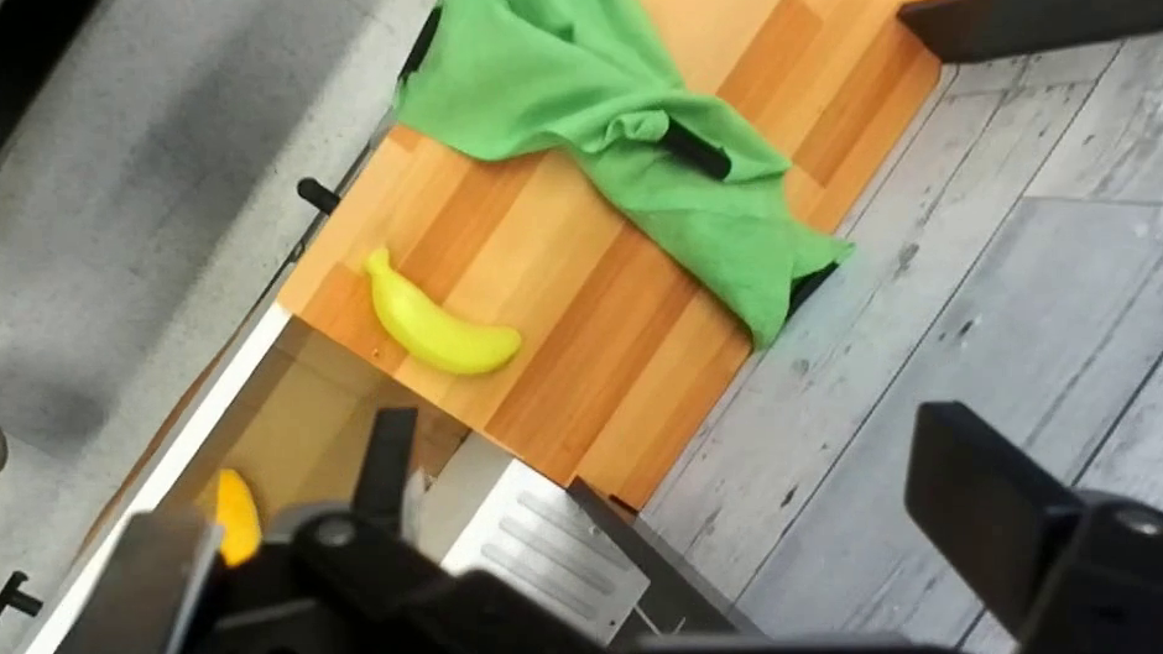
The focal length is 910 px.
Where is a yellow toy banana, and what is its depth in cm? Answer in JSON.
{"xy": [437, 327], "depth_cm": 47.4}
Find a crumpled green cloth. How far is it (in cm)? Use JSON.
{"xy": [579, 67], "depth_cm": 45.2}
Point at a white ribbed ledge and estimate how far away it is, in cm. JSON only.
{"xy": [548, 549], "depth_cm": 53.1}
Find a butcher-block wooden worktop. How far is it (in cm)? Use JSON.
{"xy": [592, 351], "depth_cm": 51.8}
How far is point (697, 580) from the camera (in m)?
0.409
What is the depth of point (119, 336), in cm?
99.9
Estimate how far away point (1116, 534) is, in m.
0.104
